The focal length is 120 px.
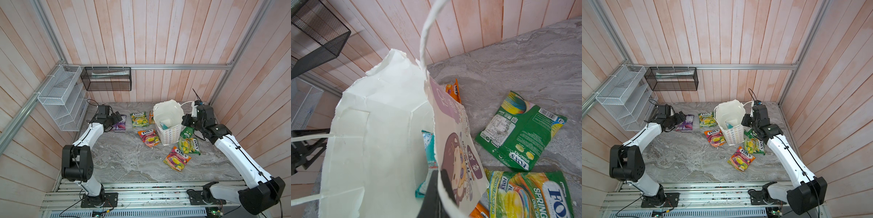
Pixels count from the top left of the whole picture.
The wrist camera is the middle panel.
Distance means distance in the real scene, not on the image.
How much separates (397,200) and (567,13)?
656 mm

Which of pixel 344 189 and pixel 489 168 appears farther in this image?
pixel 489 168

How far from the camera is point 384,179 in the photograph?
0.245m

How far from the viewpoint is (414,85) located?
0.231m

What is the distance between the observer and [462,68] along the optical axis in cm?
47.6

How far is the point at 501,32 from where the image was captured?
419 mm

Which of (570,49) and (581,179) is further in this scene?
(570,49)

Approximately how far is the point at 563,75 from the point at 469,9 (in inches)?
12.65

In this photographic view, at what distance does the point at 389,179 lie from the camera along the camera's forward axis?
252 millimetres

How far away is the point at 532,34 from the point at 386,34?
0.521m

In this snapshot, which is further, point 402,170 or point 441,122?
point 402,170

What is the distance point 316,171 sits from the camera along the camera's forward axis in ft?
2.021

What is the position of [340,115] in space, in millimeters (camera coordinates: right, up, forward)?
(-162, -10, 211)

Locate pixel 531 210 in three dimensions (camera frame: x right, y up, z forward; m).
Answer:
(0.184, -0.183, 0.231)

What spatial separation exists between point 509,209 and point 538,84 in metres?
0.306

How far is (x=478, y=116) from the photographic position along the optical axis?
378 millimetres

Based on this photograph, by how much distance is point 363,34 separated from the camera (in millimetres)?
470
